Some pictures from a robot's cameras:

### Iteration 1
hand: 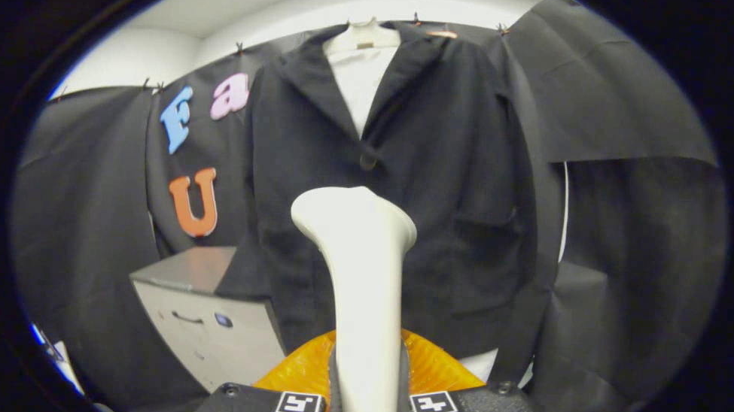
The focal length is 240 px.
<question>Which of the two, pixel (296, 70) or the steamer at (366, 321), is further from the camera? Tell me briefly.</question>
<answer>Pixel (296, 70).</answer>
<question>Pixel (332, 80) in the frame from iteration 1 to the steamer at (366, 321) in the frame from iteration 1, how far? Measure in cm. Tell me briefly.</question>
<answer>About 36.7 centimeters, straight-line.</answer>

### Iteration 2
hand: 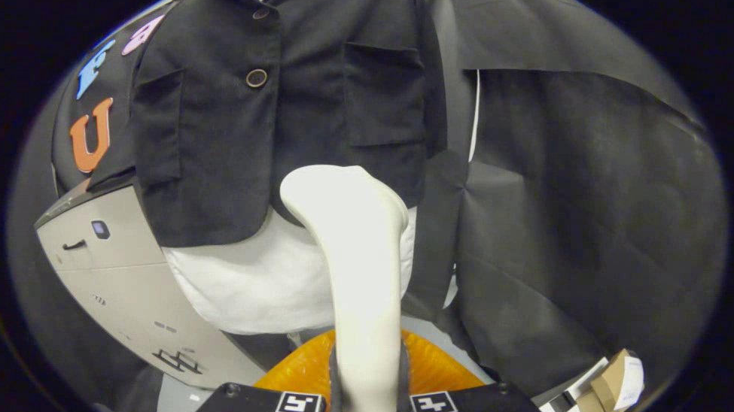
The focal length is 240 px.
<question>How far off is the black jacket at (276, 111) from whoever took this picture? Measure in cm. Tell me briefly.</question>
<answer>23.3 centimeters.</answer>
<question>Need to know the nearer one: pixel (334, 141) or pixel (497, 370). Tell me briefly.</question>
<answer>Pixel (334, 141), I think.</answer>
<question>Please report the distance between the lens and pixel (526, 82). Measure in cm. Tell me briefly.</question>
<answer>About 49.0 centimeters from the camera.</answer>
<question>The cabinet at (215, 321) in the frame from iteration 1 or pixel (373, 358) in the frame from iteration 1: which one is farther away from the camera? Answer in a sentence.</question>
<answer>The cabinet at (215, 321) in the frame from iteration 1 lies farther out.</answer>
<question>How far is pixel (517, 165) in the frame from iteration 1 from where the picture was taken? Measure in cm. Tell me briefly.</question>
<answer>About 29.8 centimeters from the camera.</answer>
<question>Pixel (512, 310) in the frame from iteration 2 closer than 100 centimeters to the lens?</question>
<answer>yep</answer>
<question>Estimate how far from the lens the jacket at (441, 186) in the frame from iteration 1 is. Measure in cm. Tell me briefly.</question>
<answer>30.0 centimeters from the camera.</answer>
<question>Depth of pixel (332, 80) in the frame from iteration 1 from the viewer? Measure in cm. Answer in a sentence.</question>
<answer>It's about 32.5 centimeters away.</answer>
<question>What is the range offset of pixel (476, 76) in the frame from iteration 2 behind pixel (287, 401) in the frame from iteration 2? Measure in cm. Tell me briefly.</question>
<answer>by 59.1 centimeters</answer>
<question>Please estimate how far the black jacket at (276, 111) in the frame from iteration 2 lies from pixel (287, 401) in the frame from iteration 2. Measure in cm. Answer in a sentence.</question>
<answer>It comes to 27.6 centimeters.</answer>
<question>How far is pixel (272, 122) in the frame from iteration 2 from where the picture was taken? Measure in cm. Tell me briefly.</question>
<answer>Close to 23.4 centimeters.</answer>
